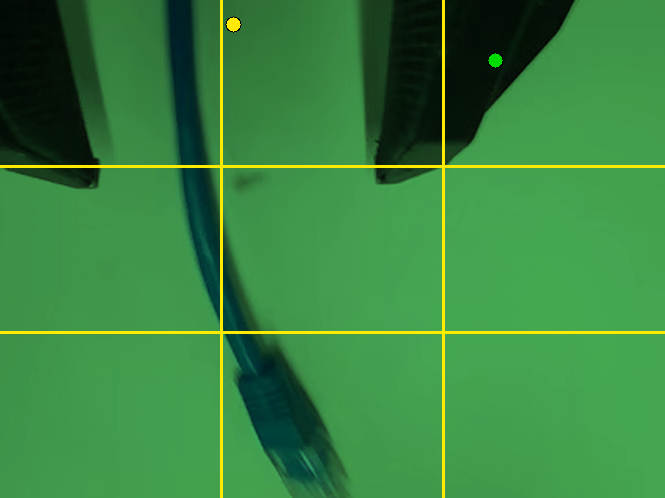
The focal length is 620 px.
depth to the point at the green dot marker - 6.9 cm.
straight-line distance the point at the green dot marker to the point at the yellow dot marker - 5.8 cm.
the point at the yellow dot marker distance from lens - 10.9 cm.
